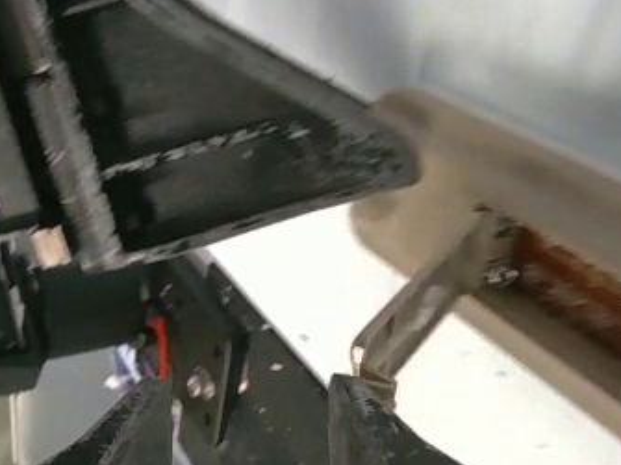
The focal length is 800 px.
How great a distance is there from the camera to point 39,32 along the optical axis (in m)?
0.183

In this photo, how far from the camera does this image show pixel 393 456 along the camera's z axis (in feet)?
0.322

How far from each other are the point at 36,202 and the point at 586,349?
0.132 metres

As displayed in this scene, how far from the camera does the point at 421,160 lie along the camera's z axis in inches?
8.27

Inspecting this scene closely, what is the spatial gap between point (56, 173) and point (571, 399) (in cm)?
13.0

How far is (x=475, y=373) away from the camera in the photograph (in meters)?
0.232

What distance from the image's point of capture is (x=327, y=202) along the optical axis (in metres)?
0.205

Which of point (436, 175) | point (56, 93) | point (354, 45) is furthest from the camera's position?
point (354, 45)

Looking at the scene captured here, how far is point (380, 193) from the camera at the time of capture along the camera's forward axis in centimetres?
20.7

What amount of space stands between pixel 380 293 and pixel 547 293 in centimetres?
8.5

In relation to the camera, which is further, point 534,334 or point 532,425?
point 532,425

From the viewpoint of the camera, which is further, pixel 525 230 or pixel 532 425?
pixel 532 425

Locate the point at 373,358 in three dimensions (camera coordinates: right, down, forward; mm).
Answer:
(12, 25, 158)

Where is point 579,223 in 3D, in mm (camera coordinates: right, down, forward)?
(57, -2, 174)

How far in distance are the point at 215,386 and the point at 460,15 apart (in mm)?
205

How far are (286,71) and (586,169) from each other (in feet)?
0.239

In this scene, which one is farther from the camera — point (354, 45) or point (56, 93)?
point (354, 45)

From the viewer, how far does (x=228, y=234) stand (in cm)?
20.3

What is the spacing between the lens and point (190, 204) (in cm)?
20.3

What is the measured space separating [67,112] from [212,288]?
188 millimetres

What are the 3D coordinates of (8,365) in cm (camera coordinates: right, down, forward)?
(-13.6, 6.0, 34.6)

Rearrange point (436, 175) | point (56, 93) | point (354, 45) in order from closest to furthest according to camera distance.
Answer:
point (56, 93) → point (436, 175) → point (354, 45)

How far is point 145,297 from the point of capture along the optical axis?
392 mm
